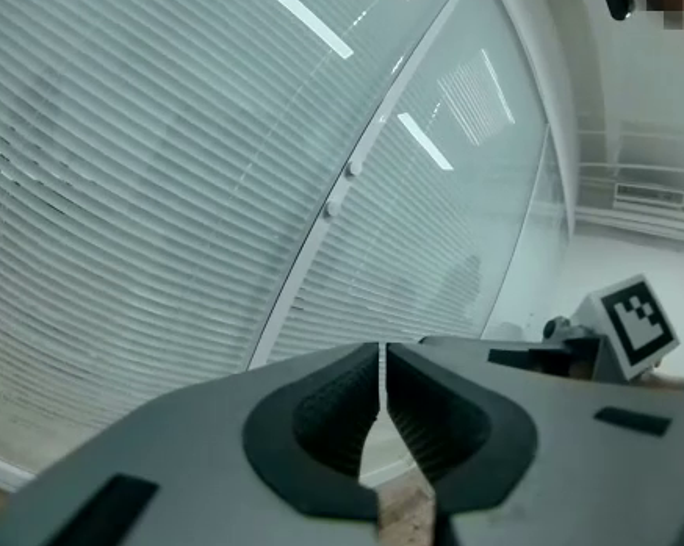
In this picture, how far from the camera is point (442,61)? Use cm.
57.4

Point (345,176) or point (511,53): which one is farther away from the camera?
point (511,53)

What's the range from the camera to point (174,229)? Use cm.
40.9

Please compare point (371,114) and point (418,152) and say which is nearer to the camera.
point (371,114)

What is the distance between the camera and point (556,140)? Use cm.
137.7

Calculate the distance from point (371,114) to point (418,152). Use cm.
21.9

